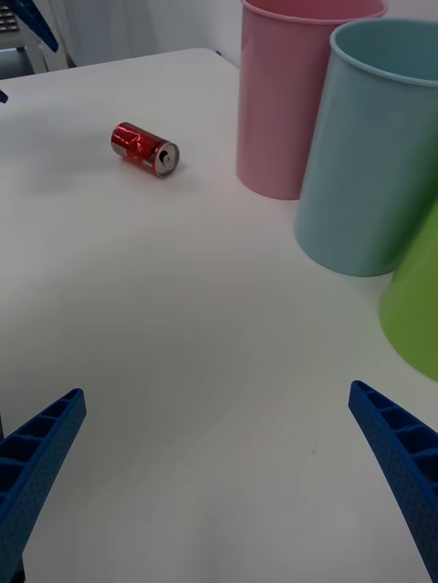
### What's the range from the camera to the can at x=143, y=148? Measure in cm.
51.6 centimetres

### Depth estimate for the spot at pixel x=54, y=434, please. Measure in cm.
12.3 centimetres

### What distance is the spot at pixel x=23, y=416 from the camera at? Measure in cm.
31.7 centimetres

### From this vantage point, how far off is the spot at pixel x=99, y=414? Measure in cm.
32.1 centimetres

### How far does the camera sit from the spot at pixel x=423, y=543? Measure in cm.
9.7 centimetres

### Along the viewing direction, how far away is the spot at pixel x=237, y=551? Measure in cm.
26.0 centimetres

### Can you tell how far the spot at pixel x=89, y=333 is from the camera? Measure in cm.
37.0 centimetres

